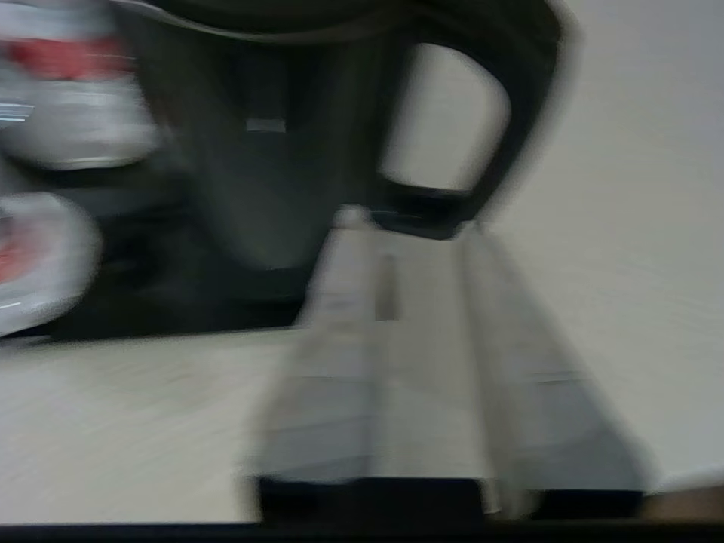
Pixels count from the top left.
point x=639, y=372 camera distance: 35.7 cm
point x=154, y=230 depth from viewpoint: 31.6 cm
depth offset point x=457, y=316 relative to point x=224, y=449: 5.8 cm
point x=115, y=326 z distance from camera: 30.1 cm
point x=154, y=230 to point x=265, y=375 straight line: 11.7 cm
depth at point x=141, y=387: 29.3 cm
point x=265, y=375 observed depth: 31.1 cm
